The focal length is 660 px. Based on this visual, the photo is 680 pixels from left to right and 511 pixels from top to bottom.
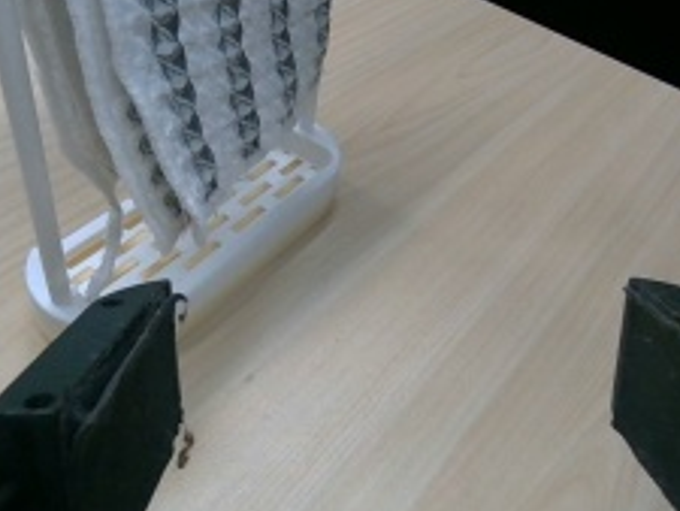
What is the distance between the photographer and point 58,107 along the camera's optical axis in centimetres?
19.5

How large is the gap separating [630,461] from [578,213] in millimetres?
155

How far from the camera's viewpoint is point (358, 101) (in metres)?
0.417

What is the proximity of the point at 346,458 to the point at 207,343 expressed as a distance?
0.075 m

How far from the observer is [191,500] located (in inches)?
8.78

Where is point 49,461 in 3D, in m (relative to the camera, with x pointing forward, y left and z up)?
(0.063, 0.028, -0.020)

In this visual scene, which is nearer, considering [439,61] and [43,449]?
[43,449]

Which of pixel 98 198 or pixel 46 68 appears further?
pixel 98 198

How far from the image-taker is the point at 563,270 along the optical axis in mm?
334

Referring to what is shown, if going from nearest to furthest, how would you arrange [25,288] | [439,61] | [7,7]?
1. [7,7]
2. [25,288]
3. [439,61]

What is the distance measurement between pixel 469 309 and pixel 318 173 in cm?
9.7

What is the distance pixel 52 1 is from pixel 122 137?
0.038 meters

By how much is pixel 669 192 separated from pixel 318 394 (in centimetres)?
26.9

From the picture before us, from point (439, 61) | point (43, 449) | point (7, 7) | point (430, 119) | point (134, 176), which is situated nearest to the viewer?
point (43, 449)

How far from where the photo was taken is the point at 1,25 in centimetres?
16.3

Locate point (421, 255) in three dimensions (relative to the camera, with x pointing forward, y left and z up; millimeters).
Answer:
(327, -41, 0)

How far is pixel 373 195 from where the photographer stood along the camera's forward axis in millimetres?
354

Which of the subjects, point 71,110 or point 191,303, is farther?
point 191,303

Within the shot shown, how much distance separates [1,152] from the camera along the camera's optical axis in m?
0.333

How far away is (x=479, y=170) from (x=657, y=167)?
124 millimetres

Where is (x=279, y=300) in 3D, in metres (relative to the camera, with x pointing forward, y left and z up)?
(0.292, 0.027, -0.020)

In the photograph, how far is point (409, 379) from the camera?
0.272m

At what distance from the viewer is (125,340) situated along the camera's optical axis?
0.263 ft
